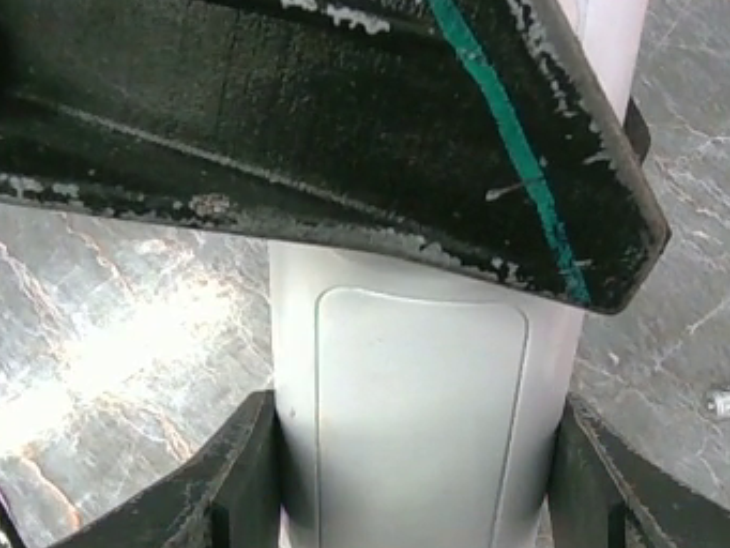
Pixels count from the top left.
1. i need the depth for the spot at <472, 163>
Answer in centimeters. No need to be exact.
about 8 centimeters
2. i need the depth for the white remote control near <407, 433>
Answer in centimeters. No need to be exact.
about 12 centimeters
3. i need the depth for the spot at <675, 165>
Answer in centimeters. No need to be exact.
about 28 centimeters
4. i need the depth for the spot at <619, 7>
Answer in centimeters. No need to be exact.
about 9 centimeters
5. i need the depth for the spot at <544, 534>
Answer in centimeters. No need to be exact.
about 26 centimeters
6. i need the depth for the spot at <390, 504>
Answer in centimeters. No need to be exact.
about 13 centimeters
